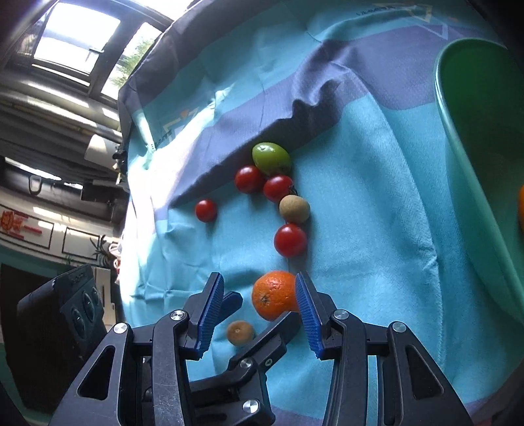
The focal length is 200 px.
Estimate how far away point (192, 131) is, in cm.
38.4
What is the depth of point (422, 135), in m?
0.118
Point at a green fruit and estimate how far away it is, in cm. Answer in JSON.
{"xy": [271, 159], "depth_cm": 18.9}
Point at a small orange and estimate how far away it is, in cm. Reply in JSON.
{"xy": [273, 298], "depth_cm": 13.9}
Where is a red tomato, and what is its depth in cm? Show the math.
Pixel: (290, 242)
Edge pixels: (282, 225), (297, 254)
Size in the image = sqrt((297 - 282)^2 + (254 - 225)^2) = 33 px
Actual size ≈ 2.7 cm
Depth = focal length * actual size / size in the image = 200 * 2.7 / 33 = 16.4 cm
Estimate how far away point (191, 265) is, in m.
0.263
